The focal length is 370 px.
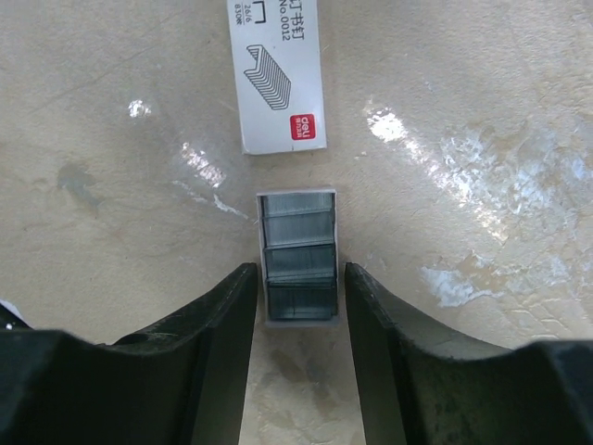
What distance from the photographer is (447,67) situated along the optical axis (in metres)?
0.14

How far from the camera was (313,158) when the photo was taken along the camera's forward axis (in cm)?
14.4

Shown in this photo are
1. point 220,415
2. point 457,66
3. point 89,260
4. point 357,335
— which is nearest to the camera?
point 220,415

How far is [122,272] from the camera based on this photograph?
0.16 m

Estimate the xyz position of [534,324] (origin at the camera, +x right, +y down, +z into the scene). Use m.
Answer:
(0.097, 0.041, 0.151)

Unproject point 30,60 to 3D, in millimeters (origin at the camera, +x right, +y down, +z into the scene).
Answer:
(-109, -67, 144)

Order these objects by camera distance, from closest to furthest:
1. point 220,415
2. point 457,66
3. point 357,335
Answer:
point 220,415 < point 357,335 < point 457,66

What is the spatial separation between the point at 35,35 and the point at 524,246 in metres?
0.21

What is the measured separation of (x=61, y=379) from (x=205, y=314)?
58 millimetres

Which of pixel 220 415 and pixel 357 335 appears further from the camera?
pixel 357 335

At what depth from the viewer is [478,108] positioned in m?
0.14

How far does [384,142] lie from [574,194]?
77 millimetres

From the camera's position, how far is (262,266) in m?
0.15

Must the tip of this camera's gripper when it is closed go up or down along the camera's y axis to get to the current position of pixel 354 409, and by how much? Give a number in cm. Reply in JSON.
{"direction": "down", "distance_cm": 6.4}

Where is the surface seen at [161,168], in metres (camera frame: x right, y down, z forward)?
(-0.058, -0.025, 0.149)

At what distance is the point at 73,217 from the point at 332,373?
0.13 metres

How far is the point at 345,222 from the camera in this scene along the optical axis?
0.15 m

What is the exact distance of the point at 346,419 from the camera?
0.17m

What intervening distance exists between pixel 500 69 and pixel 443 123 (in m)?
0.03

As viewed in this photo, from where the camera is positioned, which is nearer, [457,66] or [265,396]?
[457,66]

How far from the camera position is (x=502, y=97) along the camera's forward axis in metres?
0.14

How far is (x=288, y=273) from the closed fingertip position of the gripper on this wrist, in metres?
0.005

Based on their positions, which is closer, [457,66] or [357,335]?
[357,335]

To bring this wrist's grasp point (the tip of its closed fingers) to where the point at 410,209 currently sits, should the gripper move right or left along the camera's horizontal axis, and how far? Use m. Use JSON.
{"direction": "right", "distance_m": 0.044}

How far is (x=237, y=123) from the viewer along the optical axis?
14.3cm

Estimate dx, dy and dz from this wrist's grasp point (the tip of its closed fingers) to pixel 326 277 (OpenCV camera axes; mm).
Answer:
(11, 2, 1)

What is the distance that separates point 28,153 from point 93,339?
8.6 centimetres
